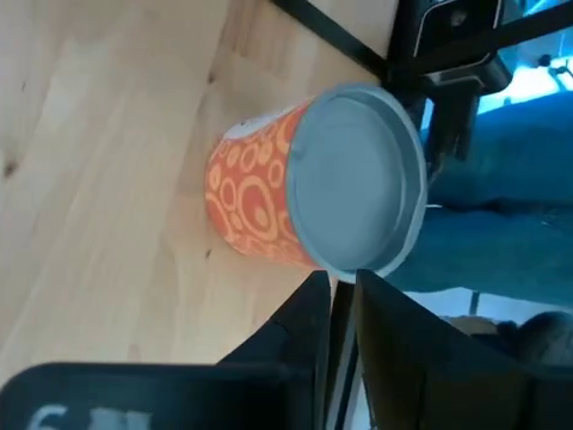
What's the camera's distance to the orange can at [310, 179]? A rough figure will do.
12 centimeters
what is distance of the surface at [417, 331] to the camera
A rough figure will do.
7 centimeters
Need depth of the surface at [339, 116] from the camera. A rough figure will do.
12 centimeters
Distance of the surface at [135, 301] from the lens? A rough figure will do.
14 centimeters
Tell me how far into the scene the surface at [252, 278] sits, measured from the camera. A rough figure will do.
17 centimeters
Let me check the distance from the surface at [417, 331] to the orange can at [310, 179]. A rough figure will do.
6 centimeters
